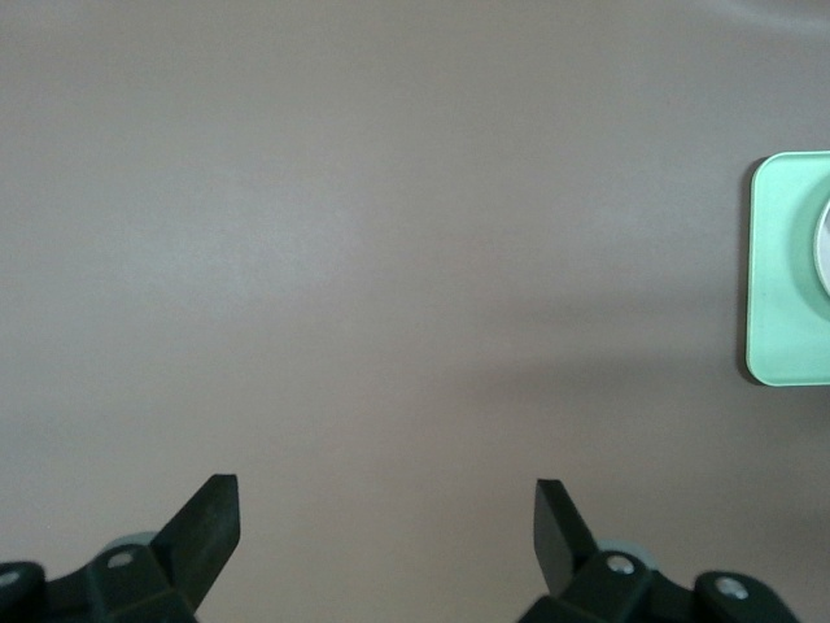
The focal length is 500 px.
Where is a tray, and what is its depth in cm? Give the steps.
Location: (787, 305)
Edges: (788, 153), (788, 384)
Apparent size = 384 − 153 = 231 px
Actual size ≈ 26.5 cm
Distance = focal length × actual size ÷ apparent size = 500 × 26.5 ÷ 231 = 57.4 cm
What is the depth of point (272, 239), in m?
0.57
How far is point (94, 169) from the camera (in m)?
0.56
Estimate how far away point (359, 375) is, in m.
0.58
